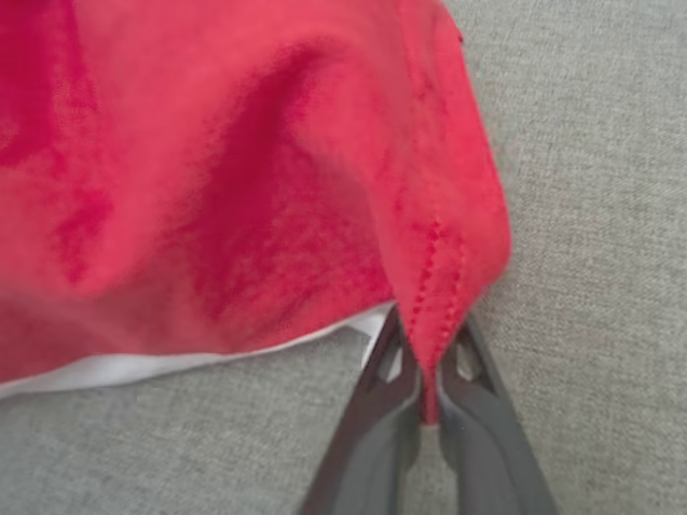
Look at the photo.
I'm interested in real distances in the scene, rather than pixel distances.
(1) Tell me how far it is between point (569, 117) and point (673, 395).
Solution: From point (569, 117) to point (673, 395) it is 7 cm.
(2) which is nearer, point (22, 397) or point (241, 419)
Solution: Between point (22, 397) and point (241, 419), the one closer to the camera is point (241, 419).
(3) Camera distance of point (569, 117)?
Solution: The camera sees point (569, 117) at a depth of 13 cm.
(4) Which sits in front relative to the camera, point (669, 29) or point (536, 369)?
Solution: Between point (669, 29) and point (536, 369), the one closer to the camera is point (536, 369).
